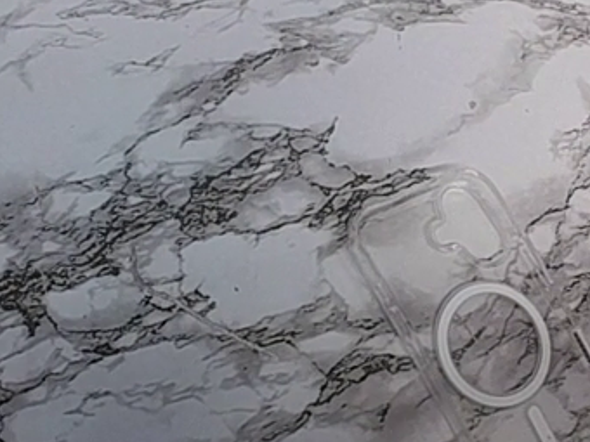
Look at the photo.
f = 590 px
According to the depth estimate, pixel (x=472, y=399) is 9 inches from the camera.
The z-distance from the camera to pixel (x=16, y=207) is 9 inches.
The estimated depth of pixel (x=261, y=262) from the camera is 9 inches.
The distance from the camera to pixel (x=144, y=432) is 8 inches.
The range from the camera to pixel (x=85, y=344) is 8 inches.
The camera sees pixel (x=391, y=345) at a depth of 9 inches.
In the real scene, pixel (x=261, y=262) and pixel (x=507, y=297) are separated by 4 inches, point to point.
